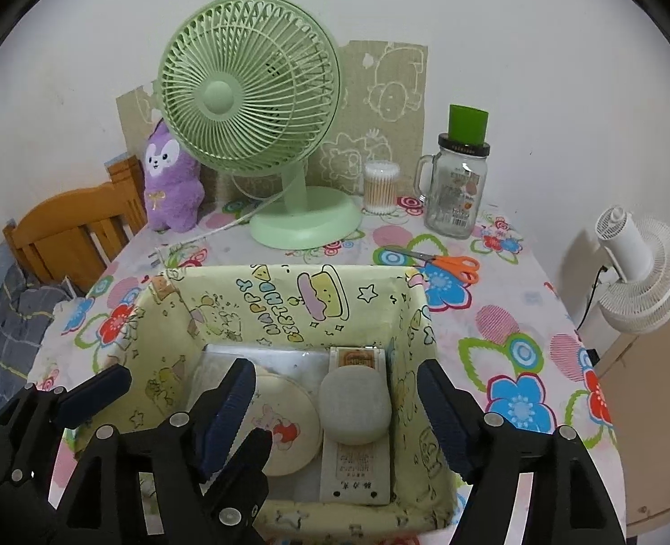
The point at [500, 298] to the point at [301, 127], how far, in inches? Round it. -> about 11 inches
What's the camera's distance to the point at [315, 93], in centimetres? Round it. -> about 22 centimetres
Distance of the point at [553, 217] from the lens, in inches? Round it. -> about 19 inches
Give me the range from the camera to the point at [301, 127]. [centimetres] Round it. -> about 24 centimetres
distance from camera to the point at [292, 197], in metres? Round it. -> about 0.39 metres
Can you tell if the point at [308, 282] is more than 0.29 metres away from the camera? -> no
